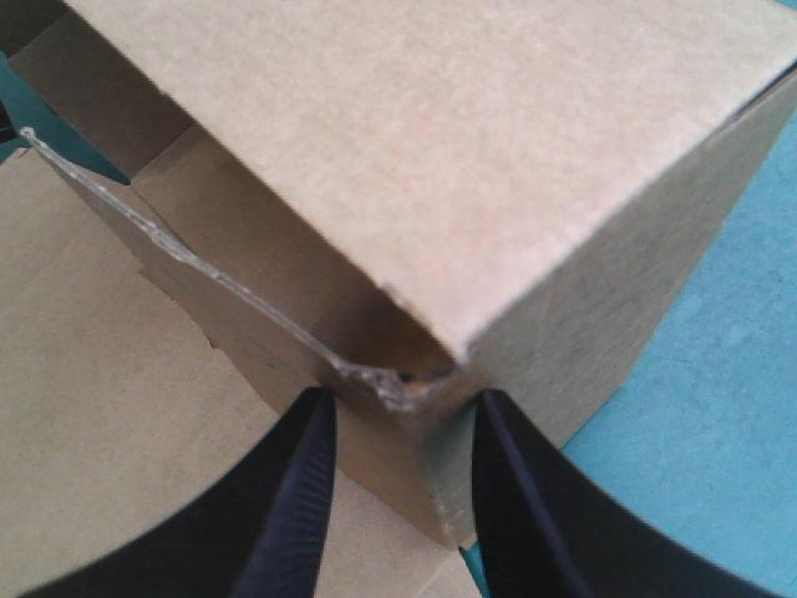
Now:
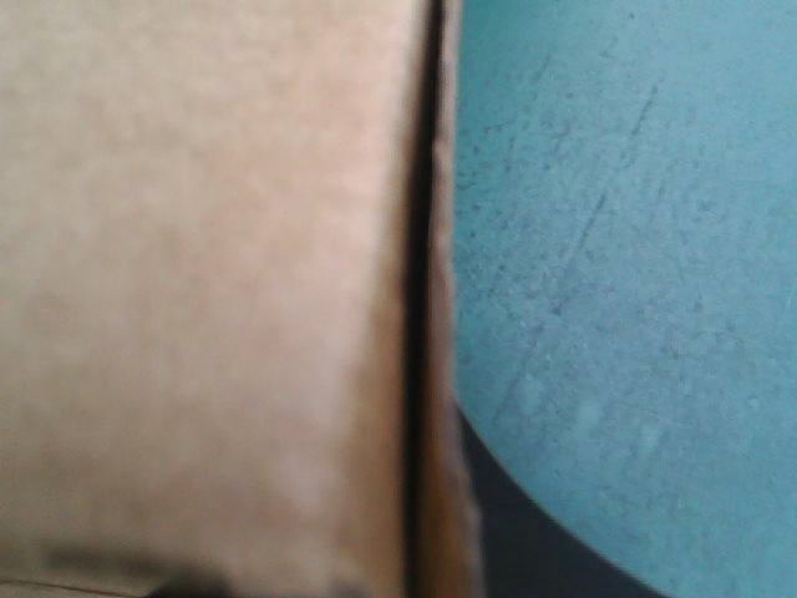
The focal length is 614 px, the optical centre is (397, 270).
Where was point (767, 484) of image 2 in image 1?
out of view
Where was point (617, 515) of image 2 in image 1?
[690, 375]
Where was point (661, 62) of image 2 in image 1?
out of view
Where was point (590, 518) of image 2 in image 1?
[668, 372]
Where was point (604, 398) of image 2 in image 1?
[710, 291]
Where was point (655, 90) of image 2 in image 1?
out of view
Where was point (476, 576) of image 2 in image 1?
on the gripper
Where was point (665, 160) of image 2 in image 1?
out of view
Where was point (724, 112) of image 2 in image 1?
out of view
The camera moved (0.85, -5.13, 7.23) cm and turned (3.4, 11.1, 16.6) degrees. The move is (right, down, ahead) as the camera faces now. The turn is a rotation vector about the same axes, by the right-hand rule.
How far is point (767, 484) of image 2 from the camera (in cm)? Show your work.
In image 1: out of view, so can't triangulate
Depth ≈ 20.3 cm
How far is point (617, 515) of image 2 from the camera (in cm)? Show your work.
In image 1: (690, 375)
Lens distortion: small
Without the rotation = (690, 375) rotated by (-3.4, -11.1, -16.6) degrees = (579, 337)
Disparity in y = 337 - 515 = -178 px
Pixels from centre = 337 - 270 = 67 px
Depth = (focal length · move down - pixels from centre · move ahead) / disparity = (614 · (-5.13) - 67 · 7.23) / (-178) = (-3149.82 - 484.41) / (-178) = -3634.23 / (-178) = 20.4 cm
